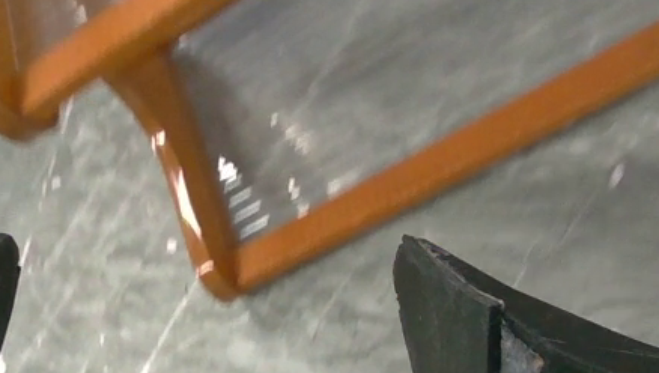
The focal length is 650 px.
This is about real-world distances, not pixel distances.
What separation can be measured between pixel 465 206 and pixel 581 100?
67mm

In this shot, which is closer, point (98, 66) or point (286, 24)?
point (98, 66)

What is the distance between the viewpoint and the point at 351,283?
0.324 m

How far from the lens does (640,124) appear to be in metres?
0.301

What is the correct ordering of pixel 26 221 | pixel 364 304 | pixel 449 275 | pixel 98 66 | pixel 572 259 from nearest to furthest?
pixel 449 275 < pixel 98 66 < pixel 572 259 < pixel 364 304 < pixel 26 221

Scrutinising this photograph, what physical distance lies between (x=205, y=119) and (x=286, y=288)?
0.119 meters

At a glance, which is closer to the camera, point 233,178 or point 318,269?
point 318,269

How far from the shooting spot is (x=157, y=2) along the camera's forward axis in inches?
8.18

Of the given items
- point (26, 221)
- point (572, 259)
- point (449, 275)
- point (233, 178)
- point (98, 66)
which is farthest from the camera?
point (26, 221)

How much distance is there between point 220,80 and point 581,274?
22.4cm

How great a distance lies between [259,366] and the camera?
328 millimetres

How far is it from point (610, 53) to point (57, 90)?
0.229 meters

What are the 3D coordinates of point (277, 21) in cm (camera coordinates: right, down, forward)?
(-3.2, -9.9, 39.1)

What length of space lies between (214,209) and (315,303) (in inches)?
2.81

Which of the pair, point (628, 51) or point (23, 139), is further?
point (628, 51)

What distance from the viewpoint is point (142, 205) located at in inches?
15.23

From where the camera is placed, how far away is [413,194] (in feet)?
1.014

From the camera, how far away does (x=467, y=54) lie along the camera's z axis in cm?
34.0

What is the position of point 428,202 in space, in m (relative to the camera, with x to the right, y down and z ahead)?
(0.045, 0.007, 0.323)

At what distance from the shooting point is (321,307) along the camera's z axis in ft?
1.069

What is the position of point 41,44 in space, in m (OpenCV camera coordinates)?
(-0.105, -0.052, 0.225)

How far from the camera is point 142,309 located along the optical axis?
0.364 metres

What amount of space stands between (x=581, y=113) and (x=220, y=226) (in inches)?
7.03
